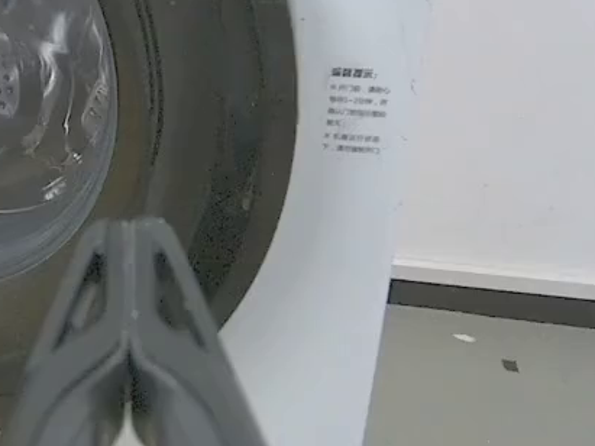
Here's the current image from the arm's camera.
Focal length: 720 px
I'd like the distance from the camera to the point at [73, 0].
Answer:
39.5 cm.
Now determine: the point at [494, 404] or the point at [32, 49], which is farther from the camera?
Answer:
The point at [494, 404].
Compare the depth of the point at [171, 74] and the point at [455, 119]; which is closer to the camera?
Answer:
The point at [171, 74].
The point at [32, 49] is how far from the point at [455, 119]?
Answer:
57.4 cm.
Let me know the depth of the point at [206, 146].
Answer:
35.7 cm.
